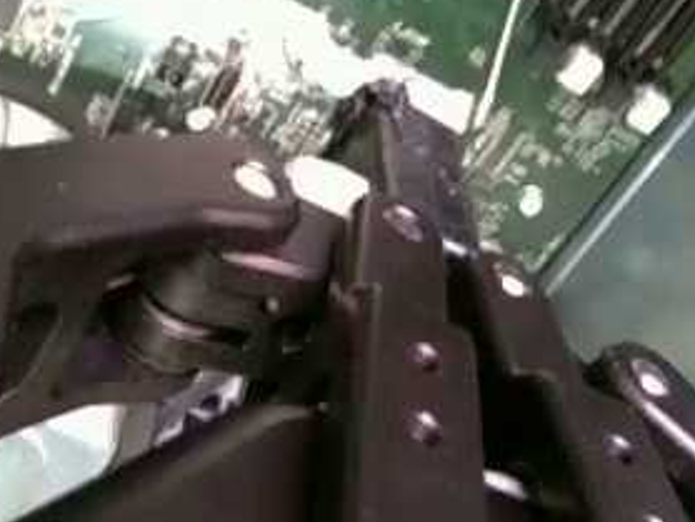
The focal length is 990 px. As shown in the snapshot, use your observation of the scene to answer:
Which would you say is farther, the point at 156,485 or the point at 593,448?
the point at 593,448

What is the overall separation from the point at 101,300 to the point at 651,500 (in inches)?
2.48

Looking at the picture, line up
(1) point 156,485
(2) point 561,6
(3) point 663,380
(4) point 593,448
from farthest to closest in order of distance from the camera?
1. (2) point 561,6
2. (3) point 663,380
3. (4) point 593,448
4. (1) point 156,485

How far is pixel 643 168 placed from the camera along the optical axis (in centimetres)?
26.6

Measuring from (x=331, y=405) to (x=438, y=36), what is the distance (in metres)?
0.18

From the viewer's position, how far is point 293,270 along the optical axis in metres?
0.12

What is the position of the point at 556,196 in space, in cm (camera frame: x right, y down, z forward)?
(5.8, -1.8, 27.6)

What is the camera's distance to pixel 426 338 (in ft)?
0.33

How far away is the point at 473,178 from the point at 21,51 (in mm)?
125

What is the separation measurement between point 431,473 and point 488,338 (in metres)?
0.04

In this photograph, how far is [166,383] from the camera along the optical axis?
0.11 meters

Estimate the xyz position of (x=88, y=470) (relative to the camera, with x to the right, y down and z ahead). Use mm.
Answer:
(-56, 46, 215)

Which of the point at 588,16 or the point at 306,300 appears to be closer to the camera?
the point at 306,300

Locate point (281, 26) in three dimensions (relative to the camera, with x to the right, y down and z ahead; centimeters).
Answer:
(-1.7, -6.0, 25.0)

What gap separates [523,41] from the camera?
253mm

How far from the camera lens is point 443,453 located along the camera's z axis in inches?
3.35

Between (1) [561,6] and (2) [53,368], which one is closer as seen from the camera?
(2) [53,368]

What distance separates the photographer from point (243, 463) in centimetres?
8.4

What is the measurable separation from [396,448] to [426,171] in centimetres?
7.5

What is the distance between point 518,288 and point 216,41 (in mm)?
144

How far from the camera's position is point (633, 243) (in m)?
0.26

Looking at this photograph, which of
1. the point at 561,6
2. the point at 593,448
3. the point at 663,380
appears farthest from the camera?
the point at 561,6

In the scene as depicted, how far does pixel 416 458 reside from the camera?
0.271ft
